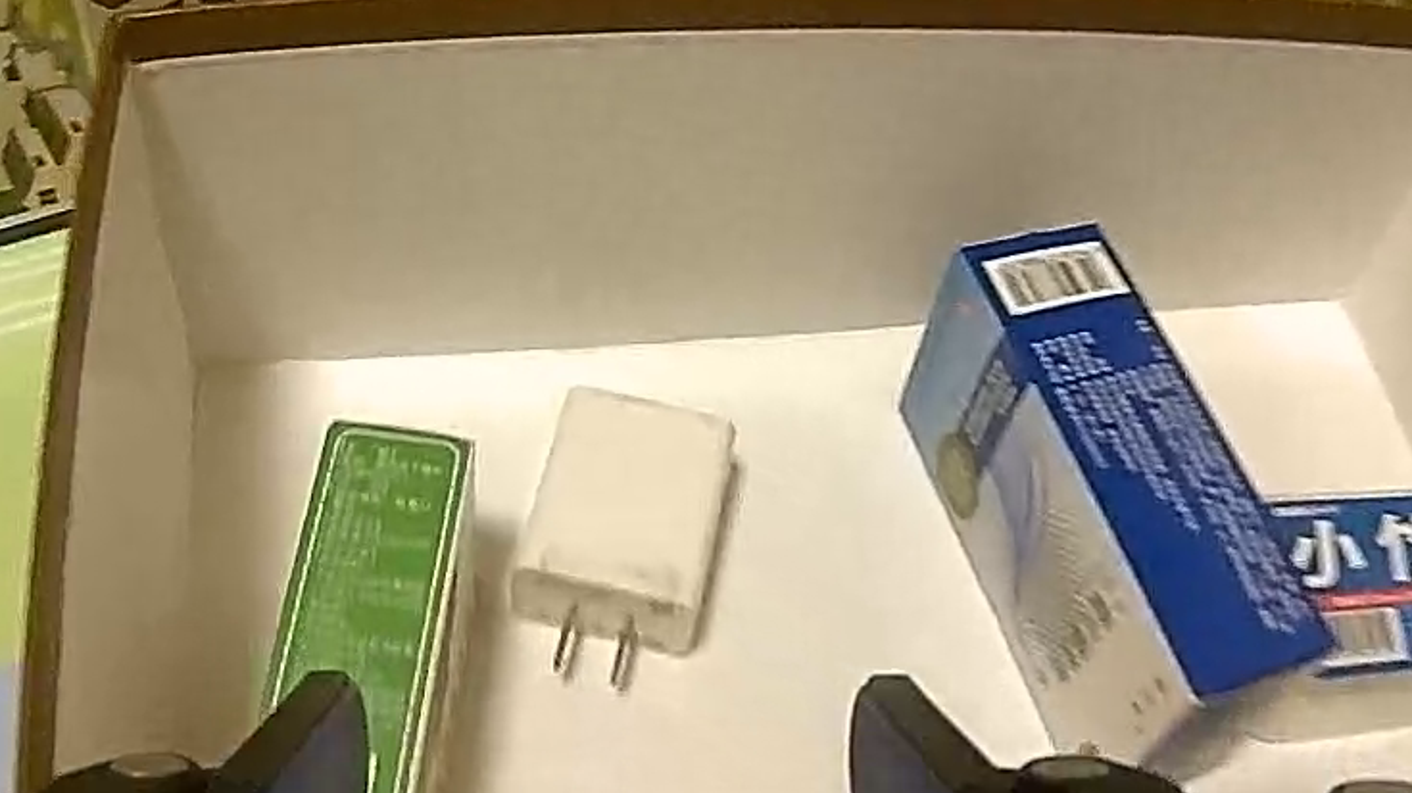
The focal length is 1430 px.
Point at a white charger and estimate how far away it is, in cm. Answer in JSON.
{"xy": [619, 542], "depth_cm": 31.1}
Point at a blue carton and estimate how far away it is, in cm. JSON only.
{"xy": [1120, 542], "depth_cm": 27.2}
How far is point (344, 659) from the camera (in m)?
0.255
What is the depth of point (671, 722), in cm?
31.3
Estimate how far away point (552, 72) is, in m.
0.296
